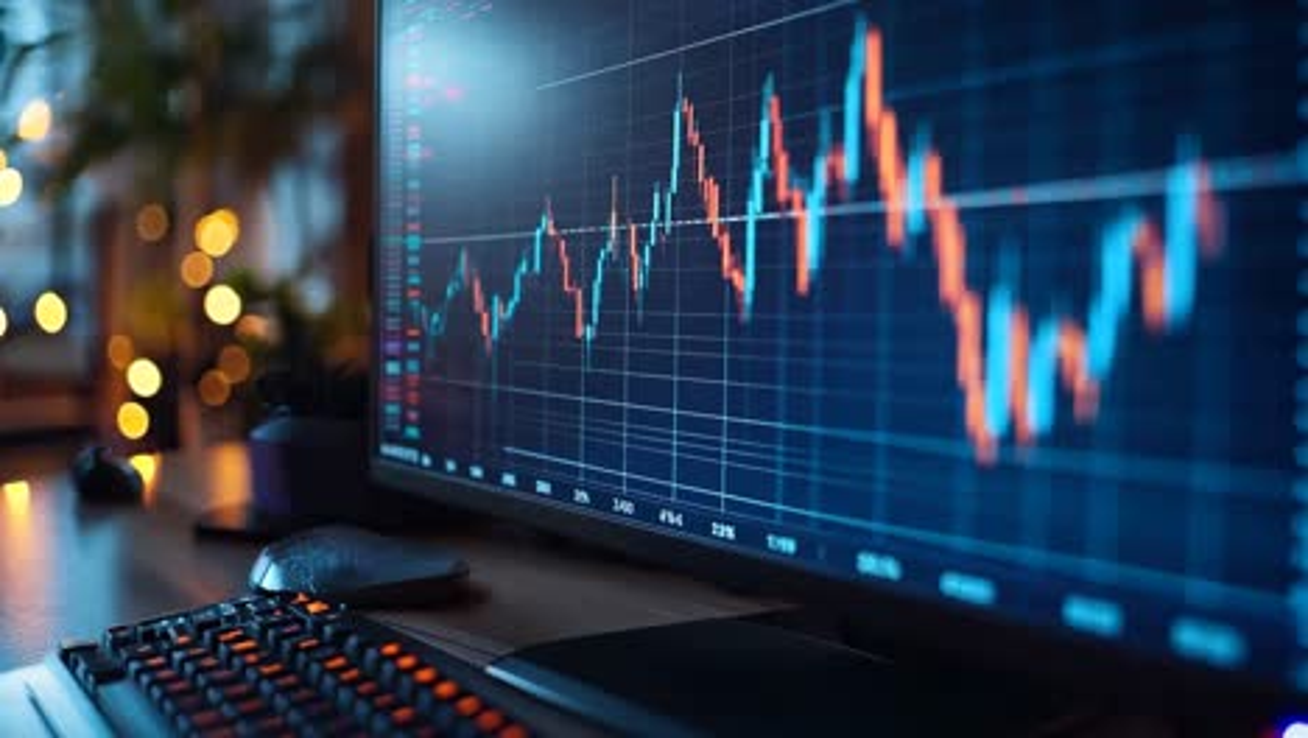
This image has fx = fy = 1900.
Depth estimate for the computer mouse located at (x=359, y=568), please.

98.7 cm

